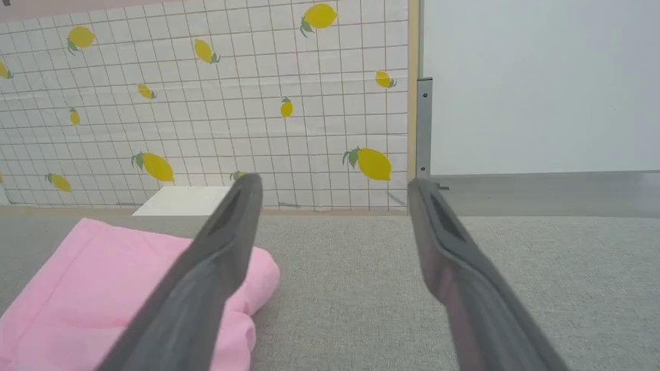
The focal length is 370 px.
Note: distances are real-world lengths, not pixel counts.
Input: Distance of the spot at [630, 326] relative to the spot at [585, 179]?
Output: 89.9 centimeters
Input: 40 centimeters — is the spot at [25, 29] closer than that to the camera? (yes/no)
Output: No
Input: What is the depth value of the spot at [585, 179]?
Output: 102.0 centimeters
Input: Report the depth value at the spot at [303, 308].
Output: 30.9 centimeters
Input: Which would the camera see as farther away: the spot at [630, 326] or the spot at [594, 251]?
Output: The spot at [594, 251]
